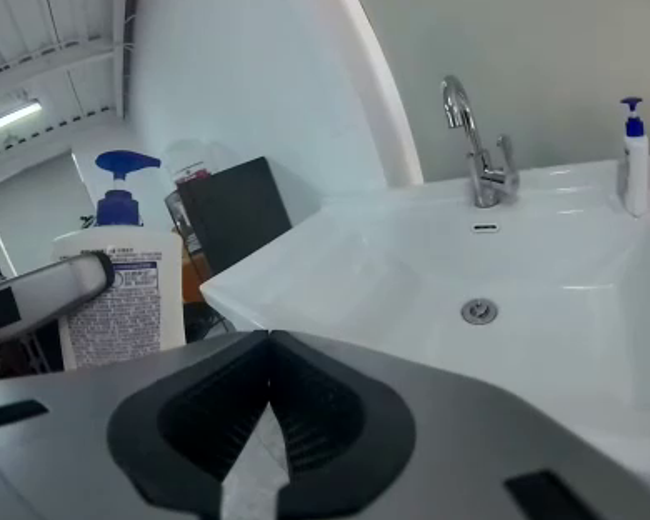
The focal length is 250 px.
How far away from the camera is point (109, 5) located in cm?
86.7

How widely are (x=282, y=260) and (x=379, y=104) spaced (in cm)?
50.4

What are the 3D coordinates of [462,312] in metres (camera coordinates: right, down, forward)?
(0.269, 0.109, 0.491)

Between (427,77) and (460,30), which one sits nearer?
(460,30)

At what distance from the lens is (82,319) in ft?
0.370

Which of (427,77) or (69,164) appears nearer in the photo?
(427,77)

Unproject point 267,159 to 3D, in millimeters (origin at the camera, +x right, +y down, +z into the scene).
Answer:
(-229, -408, 950)

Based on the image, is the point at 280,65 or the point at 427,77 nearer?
the point at 427,77

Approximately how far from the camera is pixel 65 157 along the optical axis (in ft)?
6.958

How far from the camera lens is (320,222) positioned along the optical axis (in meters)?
0.786

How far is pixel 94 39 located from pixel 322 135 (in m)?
2.560

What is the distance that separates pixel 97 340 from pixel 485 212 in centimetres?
58.9

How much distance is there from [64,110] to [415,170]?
390.2 cm

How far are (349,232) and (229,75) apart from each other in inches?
32.73

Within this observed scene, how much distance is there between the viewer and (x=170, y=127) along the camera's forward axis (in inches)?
58.16

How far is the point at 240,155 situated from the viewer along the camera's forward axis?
3.492 ft

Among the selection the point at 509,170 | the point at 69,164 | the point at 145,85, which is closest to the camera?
the point at 509,170

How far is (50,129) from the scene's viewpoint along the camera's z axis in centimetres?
184.9

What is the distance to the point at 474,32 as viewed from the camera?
0.419 meters

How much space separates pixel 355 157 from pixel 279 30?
18.48 inches

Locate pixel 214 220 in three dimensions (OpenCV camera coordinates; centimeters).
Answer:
(-40.1, -13.3, 85.2)

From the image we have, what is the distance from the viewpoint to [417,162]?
2.405ft

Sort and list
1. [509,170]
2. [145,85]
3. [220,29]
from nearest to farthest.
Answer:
[509,170], [220,29], [145,85]
